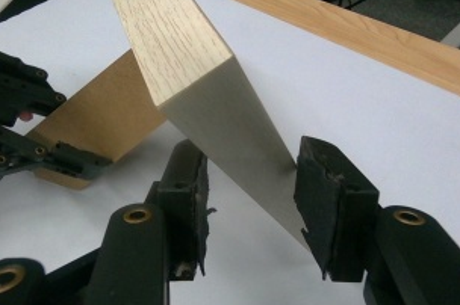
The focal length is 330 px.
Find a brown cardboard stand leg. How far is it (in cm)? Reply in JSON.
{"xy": [108, 117], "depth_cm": 22.3}
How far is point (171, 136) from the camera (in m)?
0.307
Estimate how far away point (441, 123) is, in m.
0.291
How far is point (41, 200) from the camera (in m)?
0.276
